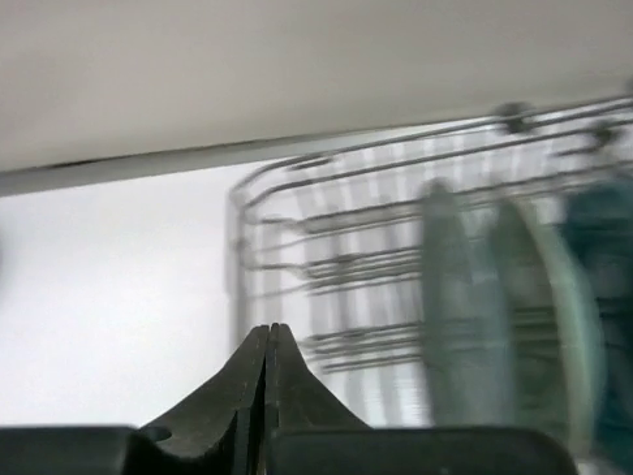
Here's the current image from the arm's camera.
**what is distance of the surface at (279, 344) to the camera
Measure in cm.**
It's roughly 12.3 centimeters from the lens.

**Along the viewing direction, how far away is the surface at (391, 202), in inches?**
About 22.8 inches from the camera.

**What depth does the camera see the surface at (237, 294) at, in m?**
The depth is 0.552 meters.

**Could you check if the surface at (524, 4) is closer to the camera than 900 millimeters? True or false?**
true

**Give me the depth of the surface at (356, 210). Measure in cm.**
Roughly 58.2 centimeters.

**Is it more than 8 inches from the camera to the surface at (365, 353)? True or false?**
true

